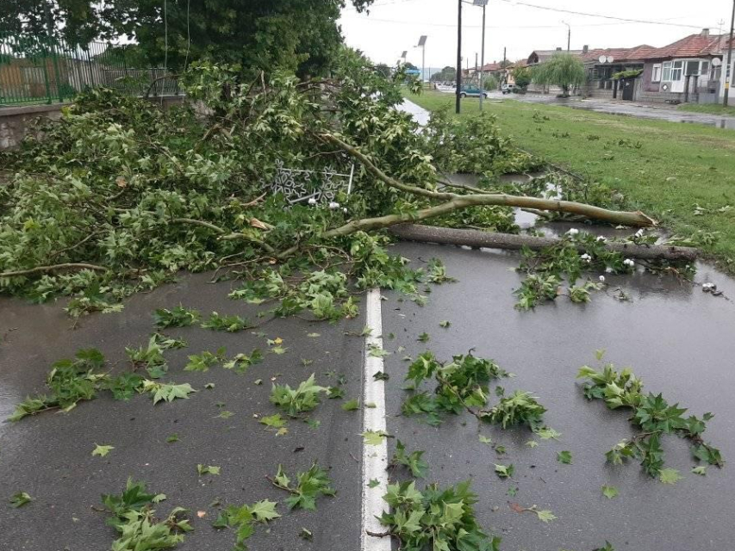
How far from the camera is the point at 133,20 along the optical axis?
598 inches

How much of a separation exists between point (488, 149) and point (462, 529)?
11358mm

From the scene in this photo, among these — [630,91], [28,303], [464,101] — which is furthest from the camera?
[630,91]

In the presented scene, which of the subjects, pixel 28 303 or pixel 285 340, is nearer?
pixel 285 340

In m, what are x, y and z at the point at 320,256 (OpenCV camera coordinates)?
(-0.53, -0.21, 6.96)

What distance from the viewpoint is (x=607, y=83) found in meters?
74.1

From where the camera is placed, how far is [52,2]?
717 inches

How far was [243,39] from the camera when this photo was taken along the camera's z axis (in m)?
15.2

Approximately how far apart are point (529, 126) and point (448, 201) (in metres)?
18.4

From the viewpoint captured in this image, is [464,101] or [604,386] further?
[464,101]

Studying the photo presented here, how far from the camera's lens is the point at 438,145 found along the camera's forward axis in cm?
1247

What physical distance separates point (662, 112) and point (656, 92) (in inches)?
953

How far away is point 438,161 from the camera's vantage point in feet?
40.4

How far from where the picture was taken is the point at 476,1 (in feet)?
101

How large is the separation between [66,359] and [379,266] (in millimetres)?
3173

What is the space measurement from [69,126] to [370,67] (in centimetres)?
500

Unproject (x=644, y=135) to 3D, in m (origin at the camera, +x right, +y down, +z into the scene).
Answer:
(9.60, -4.86, 21.09)

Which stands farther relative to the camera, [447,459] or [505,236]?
[505,236]

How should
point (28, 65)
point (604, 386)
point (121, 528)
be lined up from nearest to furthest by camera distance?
point (121, 528)
point (604, 386)
point (28, 65)

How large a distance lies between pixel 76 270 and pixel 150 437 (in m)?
3.51

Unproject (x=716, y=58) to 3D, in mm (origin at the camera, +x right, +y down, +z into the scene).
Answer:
(26836, -16664, 46608)

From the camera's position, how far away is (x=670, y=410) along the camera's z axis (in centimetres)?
379

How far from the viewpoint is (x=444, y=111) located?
39.8 feet
